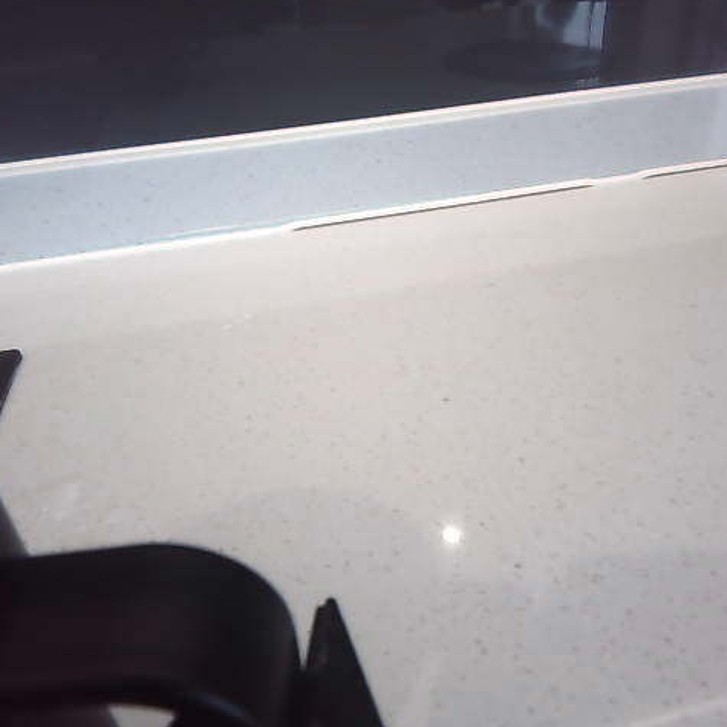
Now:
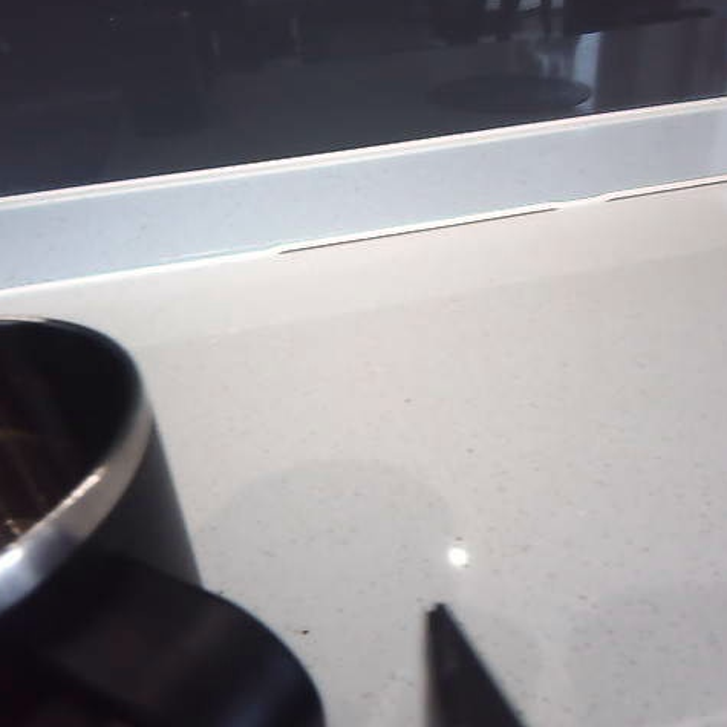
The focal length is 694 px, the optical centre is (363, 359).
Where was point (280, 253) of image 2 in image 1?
[294, 230]
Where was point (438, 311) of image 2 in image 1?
[469, 294]
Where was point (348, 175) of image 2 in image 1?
[367, 146]
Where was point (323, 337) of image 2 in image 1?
[348, 321]
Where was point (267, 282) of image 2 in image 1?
[281, 261]
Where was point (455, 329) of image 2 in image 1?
[490, 314]
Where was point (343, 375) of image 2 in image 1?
[373, 364]
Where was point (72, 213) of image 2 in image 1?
[70, 183]
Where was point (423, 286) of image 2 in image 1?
[450, 267]
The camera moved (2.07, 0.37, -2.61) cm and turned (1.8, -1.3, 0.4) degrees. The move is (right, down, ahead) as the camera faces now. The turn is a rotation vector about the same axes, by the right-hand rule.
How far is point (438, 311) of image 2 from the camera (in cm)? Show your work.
Same point in image 1: (469, 294)
Lens distortion: small
Corrected for the turn = (469, 294) rotated by (-1.8, 1.3, -0.4) degrees = (485, 315)
Parallax in x = 485 - 438 = 47 px
Pixels from centre = 485 - 363 = 122 px
Depth = (focal length · move right - pixels from centre · move ahead) / parallax = (694 · 2.07 - 122 · (-2.61)) / 47 = (1436.58 - (-318.42)) / 47 = 1755 / 47 = 37.3 cm
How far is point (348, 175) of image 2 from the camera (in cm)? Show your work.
Same point in image 1: (367, 146)
Lens distortion: small
Corrected for the turn = (367, 146) rotated by (-1.8, 1.3, -0.4) degrees = (381, 169)
Parallax in x = 381 - 348 = 33 px
Pixels from centre = 381 - 363 = 18 px
Depth = (focal length · move right - pixels from centre · move ahead) / parallax = (694 · 2.07 - 18 · (-2.61)) / 33 = (1436.58 - (-46.98)) / 33 = 1483.56 / 33 = 45.0 cm
